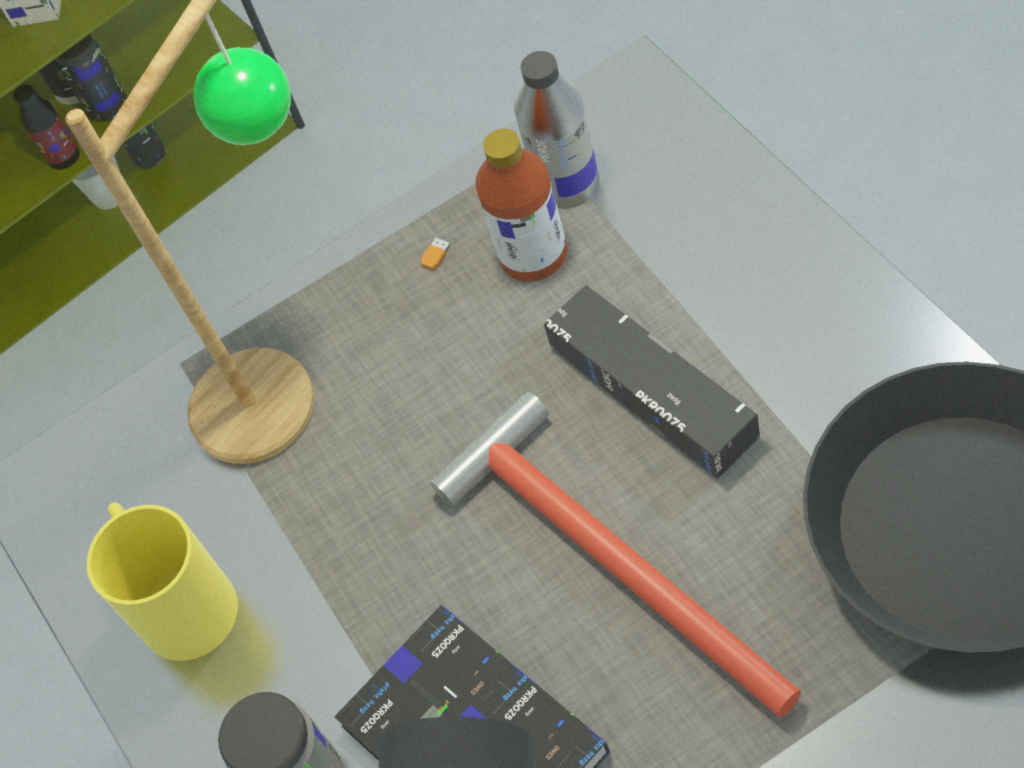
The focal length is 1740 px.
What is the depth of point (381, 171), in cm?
259.4
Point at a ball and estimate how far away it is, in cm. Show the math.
Location: (242, 96)
Edges: (207, 61), (276, 130)
Span in the image = √((276 − 207)² + (130 − 61)²) = 98 px
True span ≈ 6.9 cm
Depth = focal length × true span / span in the image = 1740 × 6.9 / 98 = 122.5 cm
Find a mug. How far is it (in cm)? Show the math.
Location: (147, 567)
Edges: (108, 521), (220, 642)
Span in the image = √((220 − 108)² + (642 − 521)²) = 165 px
True span ≈ 13.4 cm
Depth = focal length × true span / span in the image = 1740 × 13.4 / 165 = 141.3 cm
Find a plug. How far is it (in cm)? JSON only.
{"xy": [434, 254], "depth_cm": 153.0}
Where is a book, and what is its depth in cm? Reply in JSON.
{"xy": [467, 687], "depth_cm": 130.2}
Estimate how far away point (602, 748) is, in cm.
126.9
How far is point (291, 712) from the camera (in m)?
1.23
